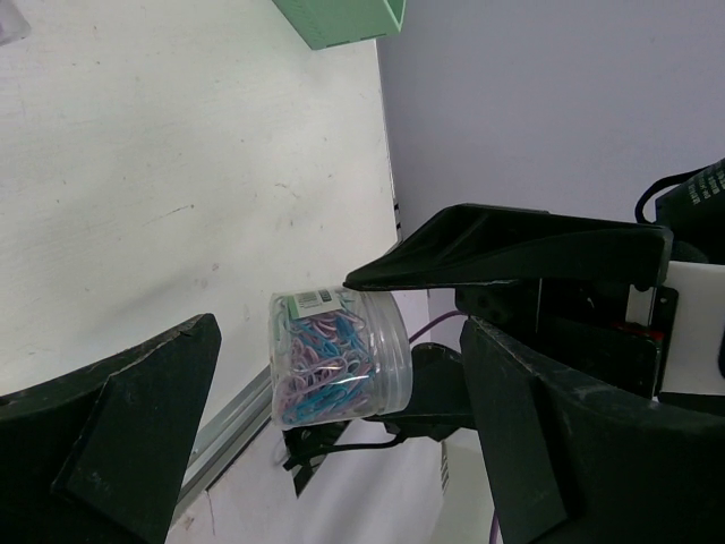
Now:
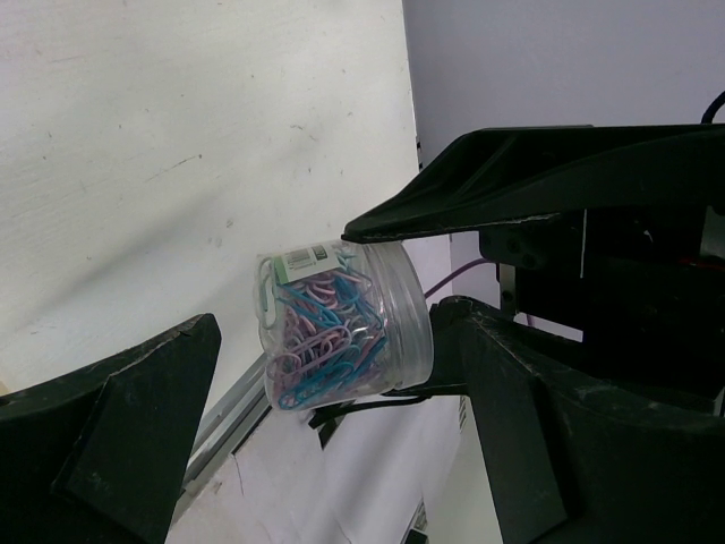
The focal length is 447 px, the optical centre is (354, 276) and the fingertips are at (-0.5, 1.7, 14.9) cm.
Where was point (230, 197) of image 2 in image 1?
[217, 244]
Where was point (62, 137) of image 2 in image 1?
[75, 184]
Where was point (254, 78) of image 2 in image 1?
[244, 142]
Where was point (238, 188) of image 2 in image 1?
[225, 237]
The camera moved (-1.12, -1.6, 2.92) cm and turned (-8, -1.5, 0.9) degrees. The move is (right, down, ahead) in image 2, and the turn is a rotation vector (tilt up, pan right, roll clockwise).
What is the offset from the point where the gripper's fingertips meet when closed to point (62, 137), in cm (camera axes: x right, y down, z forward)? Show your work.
Same point in image 1: (75, 184)
Lens distortion: small, but the shift is too small to rely on once the turn is undone
Estimated depth ≈ 20.0 cm
Right of the camera ≈ -13.2 cm
Down from the camera ≈ -6.3 cm
Offset = (right, down, depth) − fingertips = (-13.2, -6.3, 20.0) − (-0.5, 1.7, 14.9) = (-12.7, -8.0, 5.1) cm
Between the fingers? no
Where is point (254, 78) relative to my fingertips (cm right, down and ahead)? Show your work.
Same point in image 1: (244, 142)
Lens distortion: small
Corrected for the turn = (244, 142) rotated by (8, 1.5, -0.9) degrees = (248, 73)
Parallax in x = 248 − 254 = -6 px, too small to triangulate
Estimated depth ≈ 30.2 cm
Right of the camera = (x − centre x) × depth / focal length = (254 − 354) × 30.2 / 447 = -6.8 cm
Down from the camera = (y − centre y) × depth / focal length = (78 − 276) × 30.2 / 447 = -13.4 cm
Offset = (right, down, depth) − fingertips = (-6.8, -13.4, 30.2) − (-0.5, 1.7, 14.9) = (-6.3, -15.1, 15.3) cm
Between the fingers? no
